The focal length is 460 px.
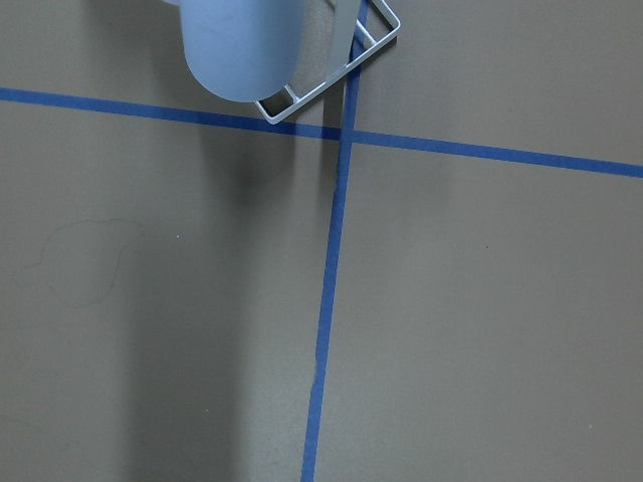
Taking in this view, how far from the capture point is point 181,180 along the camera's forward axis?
375 millimetres

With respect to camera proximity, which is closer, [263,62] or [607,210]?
[263,62]

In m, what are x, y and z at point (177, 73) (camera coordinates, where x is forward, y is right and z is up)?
(0.377, -0.118, 0.135)

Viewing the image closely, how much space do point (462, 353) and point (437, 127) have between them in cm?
18.9

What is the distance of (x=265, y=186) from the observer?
0.378 metres

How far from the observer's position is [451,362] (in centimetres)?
38.0

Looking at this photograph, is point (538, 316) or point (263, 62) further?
point (538, 316)

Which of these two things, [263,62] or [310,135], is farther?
[310,135]

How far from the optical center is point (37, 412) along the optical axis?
365 mm

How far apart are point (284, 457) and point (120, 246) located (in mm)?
215

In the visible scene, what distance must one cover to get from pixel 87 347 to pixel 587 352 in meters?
0.407

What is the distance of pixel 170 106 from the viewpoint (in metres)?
0.376

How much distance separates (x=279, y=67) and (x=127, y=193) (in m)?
0.169

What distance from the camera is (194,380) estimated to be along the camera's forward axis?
0.371 m

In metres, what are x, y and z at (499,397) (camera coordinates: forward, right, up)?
(0.381, 0.146, -0.130)

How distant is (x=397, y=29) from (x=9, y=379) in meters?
0.417

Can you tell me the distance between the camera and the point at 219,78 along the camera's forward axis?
29.3cm

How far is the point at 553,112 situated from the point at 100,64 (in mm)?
375

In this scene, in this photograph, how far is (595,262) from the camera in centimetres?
38.7

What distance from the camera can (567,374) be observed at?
384mm

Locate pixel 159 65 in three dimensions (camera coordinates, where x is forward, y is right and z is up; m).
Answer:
(0.377, -0.132, 0.141)
